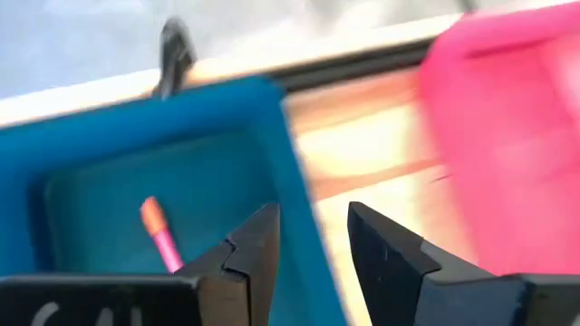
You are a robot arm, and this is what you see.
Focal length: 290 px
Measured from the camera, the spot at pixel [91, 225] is 21 cm away.
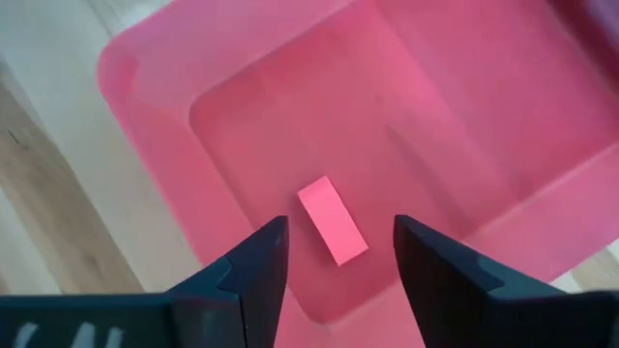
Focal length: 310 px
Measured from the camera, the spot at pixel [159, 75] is 17 cm away.
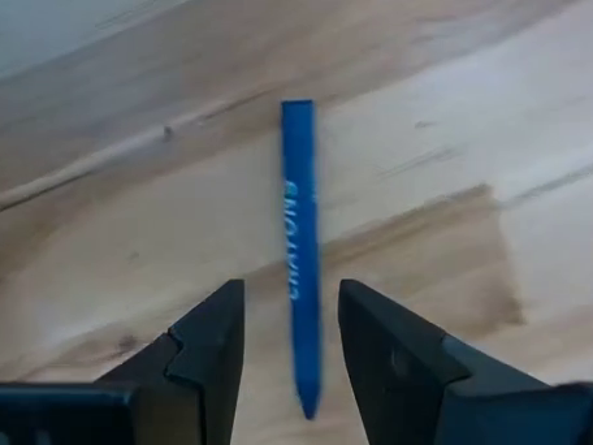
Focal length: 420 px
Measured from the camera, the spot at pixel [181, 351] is 7 cm away.
